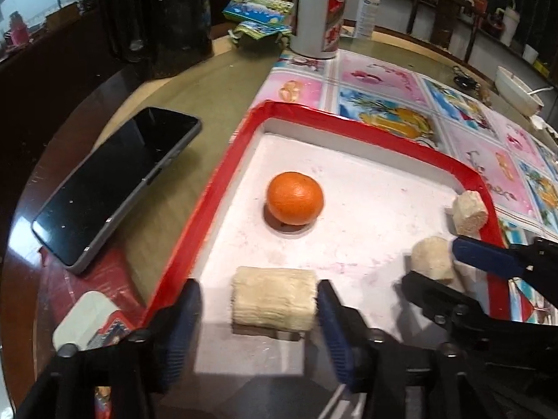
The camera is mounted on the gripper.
<question>Determine whether the orange seen at (295, 200) is narrower than 2 centimeters.</question>
<answer>No</answer>
<question>Does the white banana chunk seen at (269, 298) measure wider than 6.1 centimeters across?</question>
<answer>No</answer>
<question>What depth would a depth sensor at the camera report for the black kettle seen at (175, 25)? No need to be exact.</question>
<answer>About 31 centimeters</answer>
<question>Who is nearer to the camera, the tray seen at (262, 405) or the orange seen at (295, 200)?</question>
<answer>The tray</answer>
